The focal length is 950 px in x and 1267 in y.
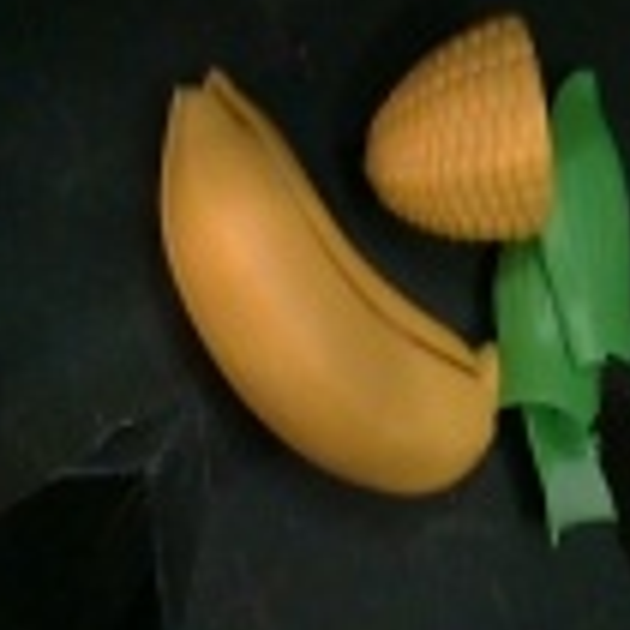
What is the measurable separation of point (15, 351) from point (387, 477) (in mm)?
81

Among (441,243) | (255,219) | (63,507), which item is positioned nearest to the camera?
(63,507)

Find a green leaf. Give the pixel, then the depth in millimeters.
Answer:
(567, 315), 210 millimeters

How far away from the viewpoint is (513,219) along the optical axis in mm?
198

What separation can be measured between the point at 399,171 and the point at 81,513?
113 mm

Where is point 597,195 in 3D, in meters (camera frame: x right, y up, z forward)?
(0.065, 0.021, 0.214)

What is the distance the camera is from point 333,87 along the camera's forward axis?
219 mm

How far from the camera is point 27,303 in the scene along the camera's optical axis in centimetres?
20.2

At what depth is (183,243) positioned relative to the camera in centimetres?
18.9

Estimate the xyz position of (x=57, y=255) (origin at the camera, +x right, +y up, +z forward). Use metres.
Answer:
(-0.055, 0.010, 0.204)

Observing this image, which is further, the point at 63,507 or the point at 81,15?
the point at 81,15

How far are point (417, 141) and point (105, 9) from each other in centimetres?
7.2

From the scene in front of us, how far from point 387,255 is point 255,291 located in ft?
0.144

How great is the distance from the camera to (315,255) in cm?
19.1

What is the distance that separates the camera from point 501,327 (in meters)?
0.216

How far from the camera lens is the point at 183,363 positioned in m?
0.208

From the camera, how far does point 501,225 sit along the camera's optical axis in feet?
0.656

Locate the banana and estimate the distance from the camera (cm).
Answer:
(321,315), 18.9 cm

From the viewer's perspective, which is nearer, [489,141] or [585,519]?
[489,141]
